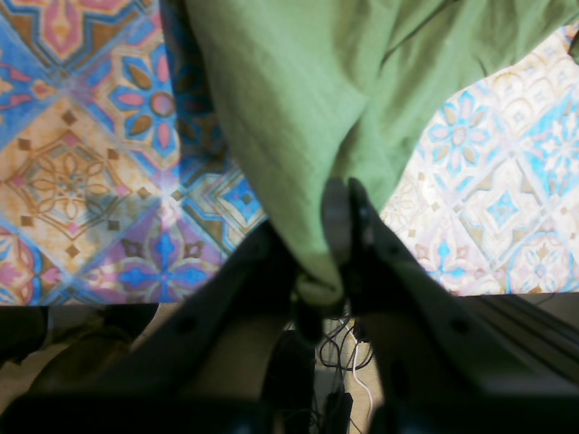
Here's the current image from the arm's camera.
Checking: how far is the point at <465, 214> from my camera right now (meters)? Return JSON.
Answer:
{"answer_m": 0.295}
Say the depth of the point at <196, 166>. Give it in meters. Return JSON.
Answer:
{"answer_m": 0.251}
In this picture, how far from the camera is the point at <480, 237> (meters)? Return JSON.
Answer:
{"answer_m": 0.302}
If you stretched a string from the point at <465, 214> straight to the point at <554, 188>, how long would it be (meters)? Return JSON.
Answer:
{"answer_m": 0.105}
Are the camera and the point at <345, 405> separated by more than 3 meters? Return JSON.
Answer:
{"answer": false}
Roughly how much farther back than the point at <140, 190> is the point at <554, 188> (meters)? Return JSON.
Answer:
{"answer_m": 0.052}
